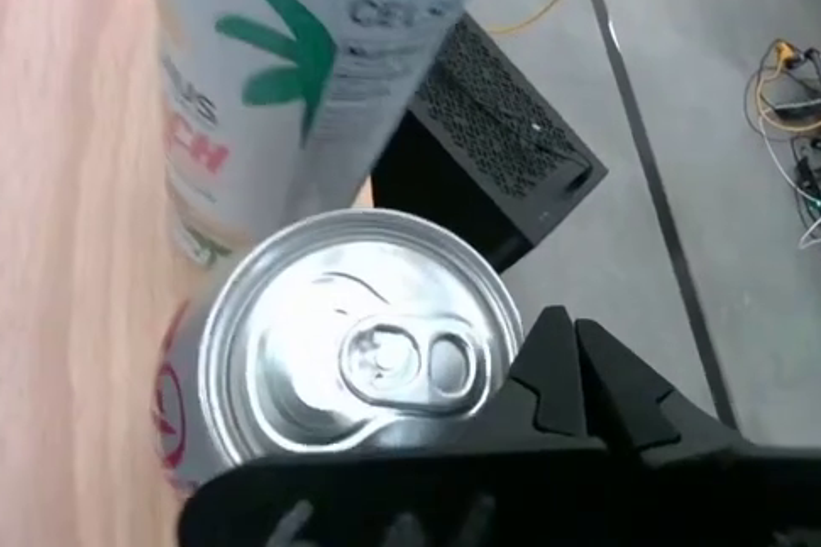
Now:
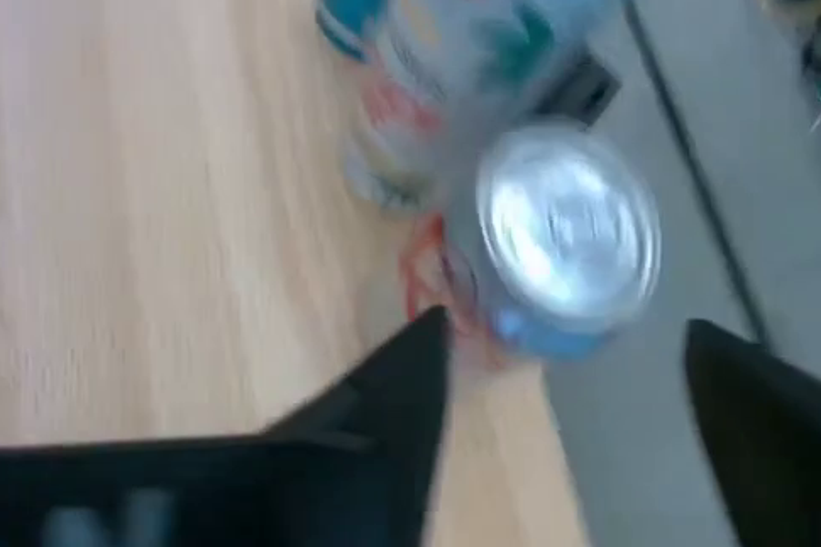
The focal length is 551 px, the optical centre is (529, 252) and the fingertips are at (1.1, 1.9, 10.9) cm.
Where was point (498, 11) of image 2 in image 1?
out of view
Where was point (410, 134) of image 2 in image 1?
[197, 169]
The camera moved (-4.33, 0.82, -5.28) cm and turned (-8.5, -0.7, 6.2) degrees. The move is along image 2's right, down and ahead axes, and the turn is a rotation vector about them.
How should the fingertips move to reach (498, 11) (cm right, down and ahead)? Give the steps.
Same point in image 1: out of view, so can't triangulate
Depth ≈ 13.2 cm
Right of the camera = (x - centre x) * depth / focal length = (498 - 529) * 13.2 / 551 = -0.7 cm
Down from the camera = (y - centre y) * depth / focal length = (11 - 252) * 13.2 / 551 = -5.8 cm
From the fingertips = (right, down, depth) - fingertips = (-0.7, -5.8, 13.2) - (1.1, 1.9, 10.9) = (-1.8, -7.7, 2.3) cm
Is that point where the fingertips would close? no
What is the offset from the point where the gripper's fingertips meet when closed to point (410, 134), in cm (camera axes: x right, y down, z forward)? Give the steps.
Same point in image 1: (197, 169)
Lens distortion: small
Corrected for the turn = (197, 169) rotated by (8.5, 0.7, -6.2) degrees = (185, 121)
Parallax in x = 185 - 410 = -225 px
Pixels from centre = 185 - 529 = -344 px
Depth = (focal length * move right - pixels from centre * move ahead) / parallax = (551 * (-4.33) - (-344) * (-5.28)) / (-225) = (-2385.83 - 1816.32) / (-225) = -4202.15 / (-225) = 18.7 cm
Right of the camera = (x - centre x) * depth / focal length = (410 - 529) * 18.7 / 551 = -4.0 cm
Down from the camera = (y - centre y) * depth / focal length = (134 - 252) * 18.7 / 551 = -4.0 cm
From the fingertips = (right, down, depth) - fingertips = (-4.0, -4.0, 18.7) - (1.1, 1.9, 10.9) = (-5.1, -5.9, 7.8) cm
Is that point where the fingertips would close? no
